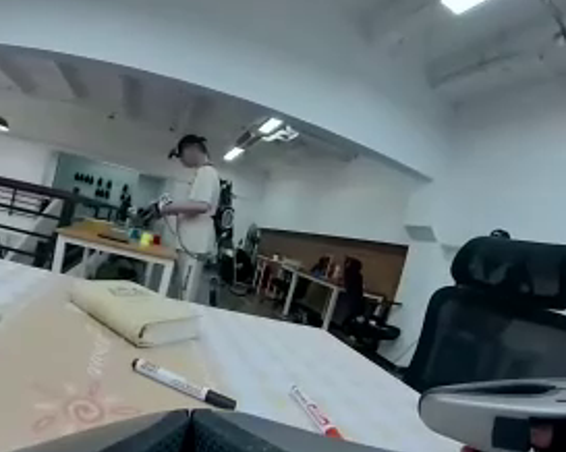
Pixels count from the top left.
How much more distant from the viewpoint is the spot at pixel 15,314 than the spot at pixel 5,334? Reply in plain English.
Answer:
Approximately 6.8 centimeters.
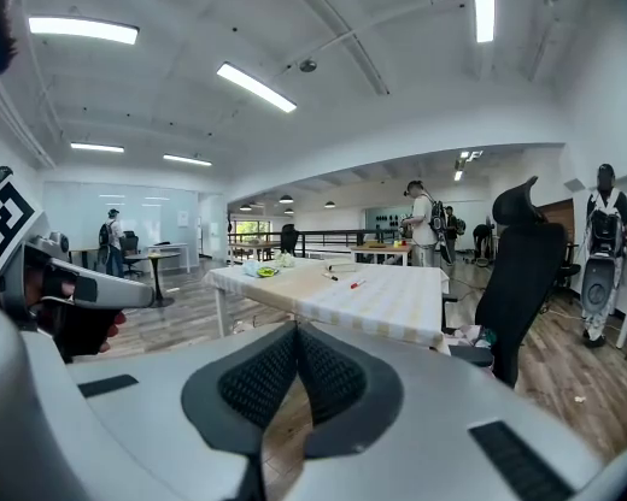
How much more distant from the viewpoint is the spot at pixel 275,122 than the spot at pixel 171,288? Reply in plain English.
Answer:
Approximately 73.7 centimeters.
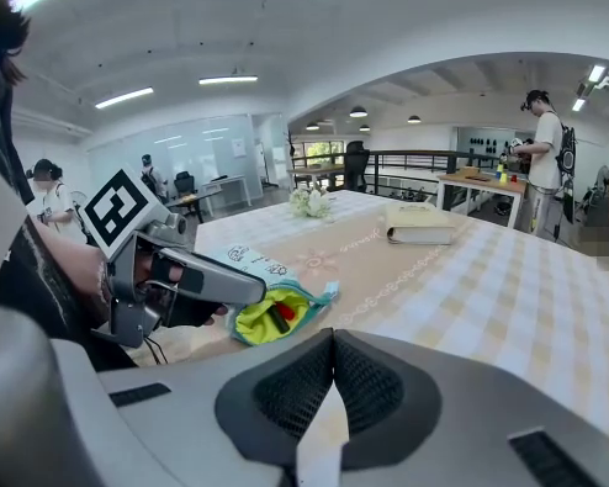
How much more distant from the viewpoint is the spot at pixel 238,95 than the spot at pixel 476,269? Reply in plain English.
Answer:
Approximately 384.0 centimeters.
